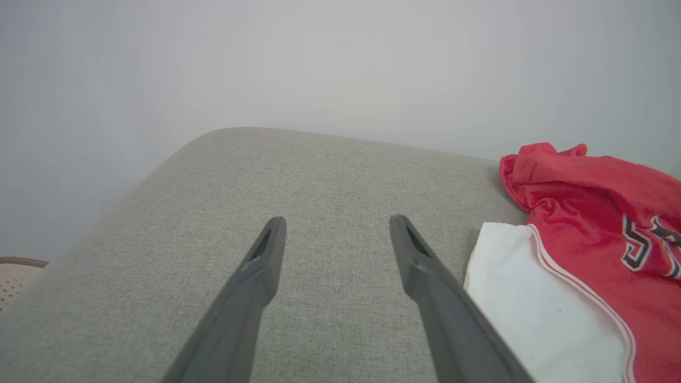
Give the depth of the spot at pixel [530, 125] relative to the camera. [centimetres] Answer in a sentence. -> In this image, the depth of the spot at pixel [530, 125] is roughly 54.0 centimetres.
Is the spot at pixel [622, 35] more than 90 centimetres from where the picture was taken? -> No.
Which object has the greater depth, the spot at pixel [374, 350] or the spot at pixel [129, 256]? Answer in a sentence. -> Ranking the spot at pixel [374, 350] and the spot at pixel [129, 256] by depth, the farther comes out as the spot at pixel [129, 256].
